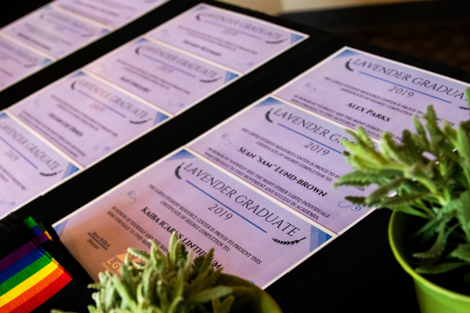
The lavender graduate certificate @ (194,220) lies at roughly 1.012 meters from the camera.
